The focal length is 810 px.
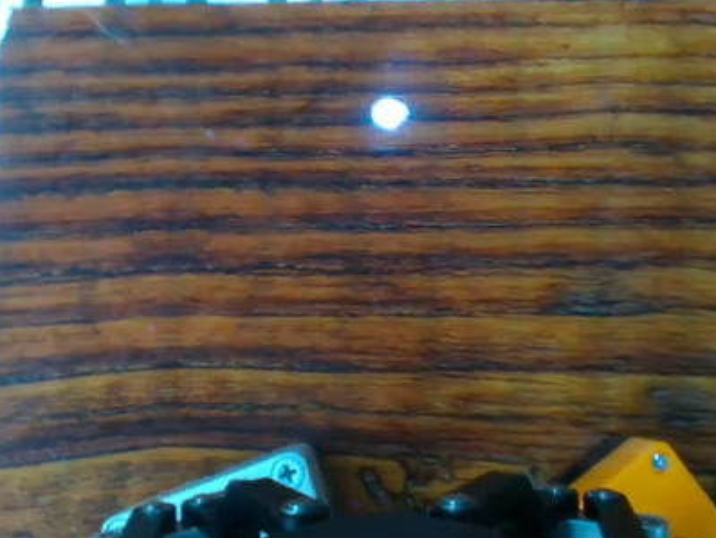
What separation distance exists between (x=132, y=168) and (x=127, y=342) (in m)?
0.082

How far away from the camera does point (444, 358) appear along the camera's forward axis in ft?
1.236

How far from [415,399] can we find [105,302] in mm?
150

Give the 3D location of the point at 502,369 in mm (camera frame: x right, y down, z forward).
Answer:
(67, 46, 376)

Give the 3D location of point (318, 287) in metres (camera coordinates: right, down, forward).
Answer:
(-0.019, 0.009, 0.382)

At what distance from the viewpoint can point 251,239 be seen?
386mm

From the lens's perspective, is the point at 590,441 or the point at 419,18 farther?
the point at 419,18

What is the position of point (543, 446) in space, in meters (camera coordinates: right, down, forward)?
(0.085, 0.081, 0.370)

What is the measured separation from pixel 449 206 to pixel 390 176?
3.2cm

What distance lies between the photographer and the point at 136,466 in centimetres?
37.1

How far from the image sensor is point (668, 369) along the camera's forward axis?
37.5cm

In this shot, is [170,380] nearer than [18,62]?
Yes

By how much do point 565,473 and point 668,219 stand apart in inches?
5.12

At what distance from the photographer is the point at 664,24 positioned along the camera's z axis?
40.0 centimetres

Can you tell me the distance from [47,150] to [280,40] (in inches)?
4.83

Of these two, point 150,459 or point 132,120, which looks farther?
point 132,120

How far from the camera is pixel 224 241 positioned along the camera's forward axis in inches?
15.21

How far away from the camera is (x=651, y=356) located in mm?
376

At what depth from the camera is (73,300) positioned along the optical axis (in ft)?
1.256

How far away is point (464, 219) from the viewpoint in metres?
0.386

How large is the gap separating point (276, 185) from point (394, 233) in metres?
0.061
